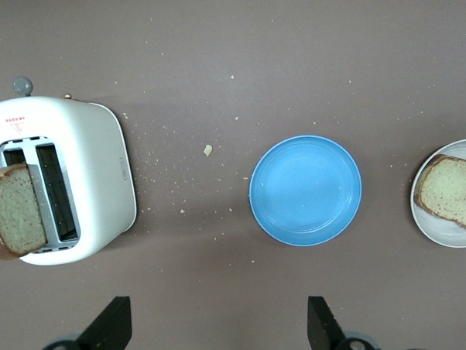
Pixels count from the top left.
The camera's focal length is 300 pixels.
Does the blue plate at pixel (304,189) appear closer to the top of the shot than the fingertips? Yes.
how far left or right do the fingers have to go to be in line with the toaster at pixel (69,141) Left by 20.4 cm.
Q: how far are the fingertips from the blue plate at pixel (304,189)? 40.9 cm.
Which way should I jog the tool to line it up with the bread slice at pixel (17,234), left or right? Left.
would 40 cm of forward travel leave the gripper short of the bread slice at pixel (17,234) No.
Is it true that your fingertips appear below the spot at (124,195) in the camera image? Yes.
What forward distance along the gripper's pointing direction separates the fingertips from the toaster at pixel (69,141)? 22.1 cm.
